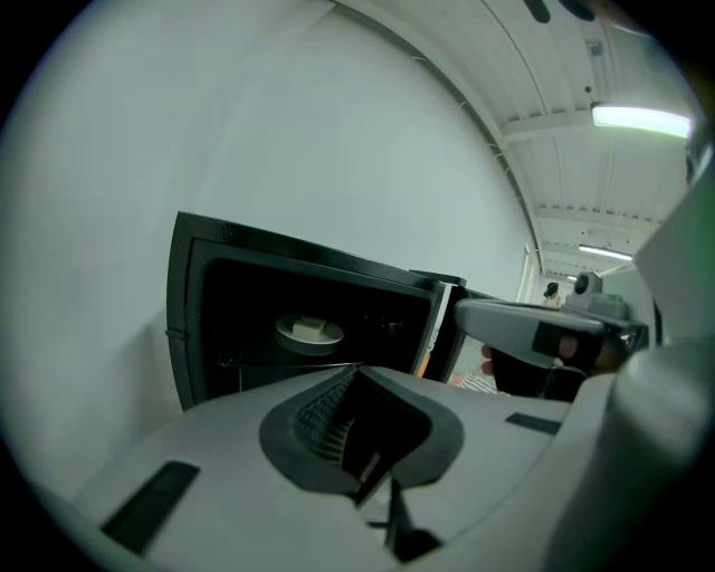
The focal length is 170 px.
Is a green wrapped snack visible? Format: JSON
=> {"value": false}
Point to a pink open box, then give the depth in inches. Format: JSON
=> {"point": null, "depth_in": null}
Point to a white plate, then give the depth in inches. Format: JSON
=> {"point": [324, 339], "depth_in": 12.8}
